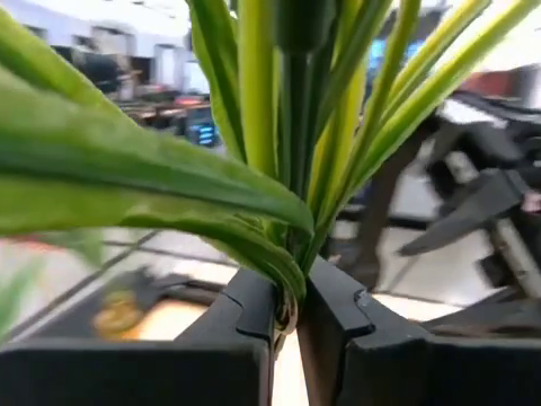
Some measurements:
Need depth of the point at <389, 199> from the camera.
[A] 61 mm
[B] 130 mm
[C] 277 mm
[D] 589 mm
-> [D] 589 mm
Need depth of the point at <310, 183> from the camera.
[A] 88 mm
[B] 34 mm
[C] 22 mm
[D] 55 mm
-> [A] 88 mm
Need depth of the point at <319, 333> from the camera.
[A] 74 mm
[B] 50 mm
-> [A] 74 mm
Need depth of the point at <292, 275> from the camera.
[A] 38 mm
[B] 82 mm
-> [B] 82 mm
